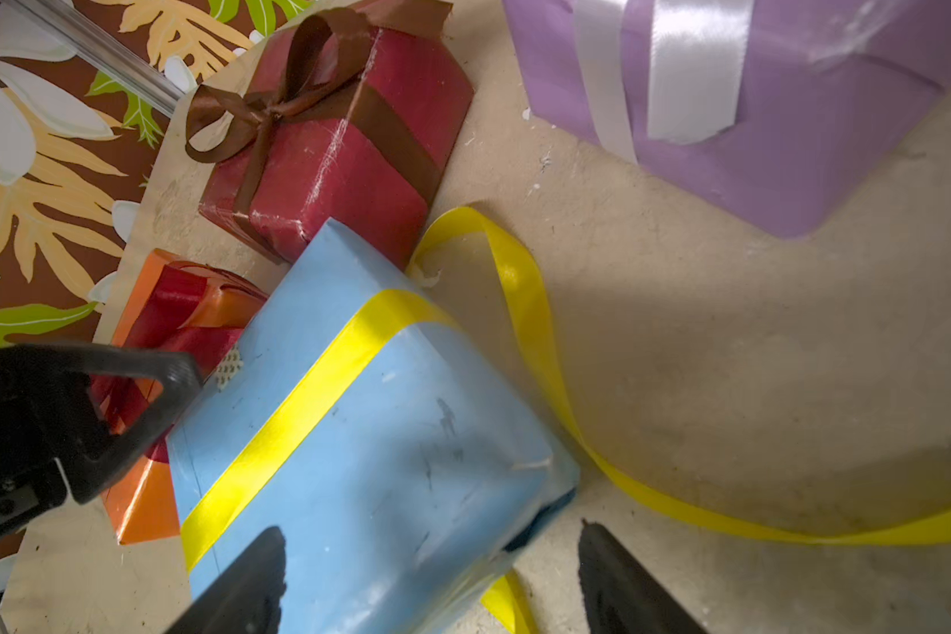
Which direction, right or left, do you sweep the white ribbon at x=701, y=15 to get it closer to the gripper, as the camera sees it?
left

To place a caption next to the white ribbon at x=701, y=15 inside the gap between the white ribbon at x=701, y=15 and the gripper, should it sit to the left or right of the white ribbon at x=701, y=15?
left

